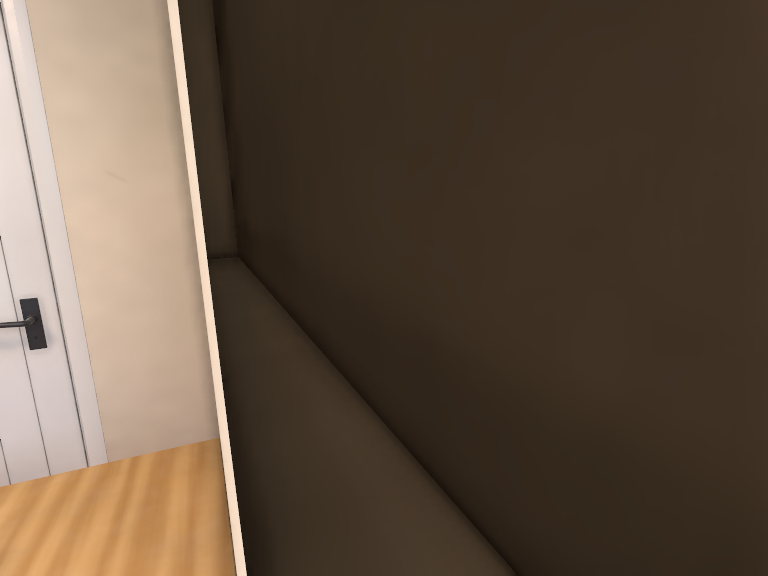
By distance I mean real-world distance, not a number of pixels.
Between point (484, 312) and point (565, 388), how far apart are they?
5.4cm

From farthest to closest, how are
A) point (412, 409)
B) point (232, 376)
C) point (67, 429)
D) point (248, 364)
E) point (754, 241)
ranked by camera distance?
point (67, 429), point (248, 364), point (232, 376), point (412, 409), point (754, 241)

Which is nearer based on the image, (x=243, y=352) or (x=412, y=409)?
(x=412, y=409)

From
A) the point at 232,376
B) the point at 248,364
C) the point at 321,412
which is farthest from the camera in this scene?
the point at 248,364

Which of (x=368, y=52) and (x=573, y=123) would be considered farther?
(x=368, y=52)

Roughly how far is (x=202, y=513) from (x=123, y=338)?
2.833ft

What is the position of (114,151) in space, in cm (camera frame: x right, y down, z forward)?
(-76.4, -38.7, 125.3)

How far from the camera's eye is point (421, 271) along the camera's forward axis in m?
0.261

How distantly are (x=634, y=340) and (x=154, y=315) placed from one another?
4.798 feet

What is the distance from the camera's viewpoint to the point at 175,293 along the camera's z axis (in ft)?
4.526

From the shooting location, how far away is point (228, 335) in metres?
0.593

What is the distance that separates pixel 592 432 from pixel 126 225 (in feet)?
4.687

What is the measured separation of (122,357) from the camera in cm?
135.2

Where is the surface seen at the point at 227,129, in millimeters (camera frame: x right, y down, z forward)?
(-457, -462, 1290)

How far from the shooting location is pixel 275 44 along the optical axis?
22.09 inches

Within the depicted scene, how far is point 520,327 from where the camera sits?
18.4 centimetres

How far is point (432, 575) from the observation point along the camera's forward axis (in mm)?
208

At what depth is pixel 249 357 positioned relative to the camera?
50.7 centimetres

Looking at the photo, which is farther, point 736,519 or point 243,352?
point 243,352

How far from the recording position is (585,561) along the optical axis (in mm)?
165

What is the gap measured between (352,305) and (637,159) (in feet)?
0.936

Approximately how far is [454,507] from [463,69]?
0.230 m

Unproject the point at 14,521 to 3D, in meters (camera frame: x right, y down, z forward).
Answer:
(-0.564, 0.356, 0.674)
